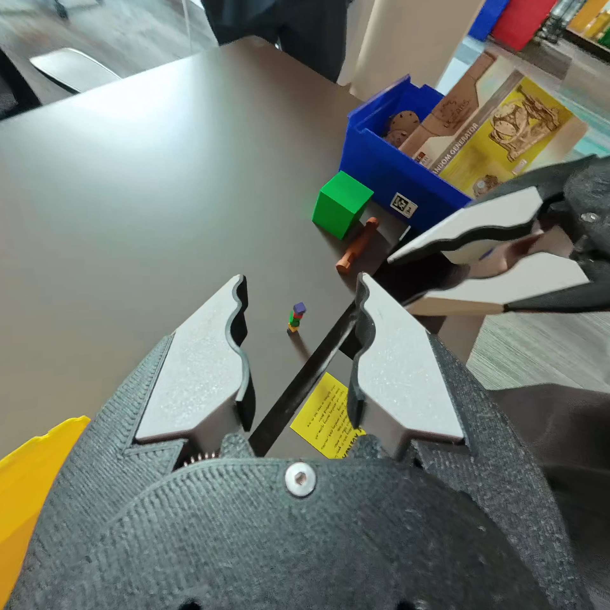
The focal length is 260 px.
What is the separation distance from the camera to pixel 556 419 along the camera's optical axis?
0.270 meters

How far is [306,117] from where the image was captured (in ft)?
1.732

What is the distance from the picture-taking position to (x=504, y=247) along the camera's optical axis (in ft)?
0.707

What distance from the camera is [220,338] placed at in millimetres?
90

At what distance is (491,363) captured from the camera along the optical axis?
4.010 ft

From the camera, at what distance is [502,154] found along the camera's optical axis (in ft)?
1.219

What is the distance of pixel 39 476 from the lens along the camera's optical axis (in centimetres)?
19.1

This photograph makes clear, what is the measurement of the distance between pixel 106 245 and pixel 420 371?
1.326 feet

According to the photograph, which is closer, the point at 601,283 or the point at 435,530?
the point at 435,530

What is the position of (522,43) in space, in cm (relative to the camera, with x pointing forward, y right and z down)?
(301.6, 256.6, -307.9)

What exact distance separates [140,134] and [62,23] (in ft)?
7.787

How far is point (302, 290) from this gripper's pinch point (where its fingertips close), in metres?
0.211

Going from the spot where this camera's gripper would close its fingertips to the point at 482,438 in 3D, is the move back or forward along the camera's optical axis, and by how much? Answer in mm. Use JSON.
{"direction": "back", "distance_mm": 92}

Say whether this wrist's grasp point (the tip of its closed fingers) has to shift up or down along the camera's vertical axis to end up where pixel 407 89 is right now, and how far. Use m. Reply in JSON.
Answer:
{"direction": "up", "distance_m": 0.387}

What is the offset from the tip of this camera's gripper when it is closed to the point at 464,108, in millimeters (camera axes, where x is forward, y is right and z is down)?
(224, 235, -275)

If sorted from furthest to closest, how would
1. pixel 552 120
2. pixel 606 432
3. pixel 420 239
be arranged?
pixel 552 120
pixel 606 432
pixel 420 239

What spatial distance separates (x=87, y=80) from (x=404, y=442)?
789mm

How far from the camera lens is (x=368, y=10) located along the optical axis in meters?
1.528

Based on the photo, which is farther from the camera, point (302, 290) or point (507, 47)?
point (507, 47)

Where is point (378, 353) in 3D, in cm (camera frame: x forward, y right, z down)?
(8.5, 2.4, 1.6)

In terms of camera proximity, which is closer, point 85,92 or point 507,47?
point 85,92

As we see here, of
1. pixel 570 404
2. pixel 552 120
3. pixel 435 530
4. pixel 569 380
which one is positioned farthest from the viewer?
pixel 569 380

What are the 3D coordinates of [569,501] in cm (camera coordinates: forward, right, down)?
(21.9, 22.6, 16.8)

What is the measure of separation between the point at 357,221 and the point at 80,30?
2.575 meters

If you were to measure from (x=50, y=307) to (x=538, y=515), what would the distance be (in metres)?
0.418

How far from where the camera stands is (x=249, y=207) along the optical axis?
0.406m
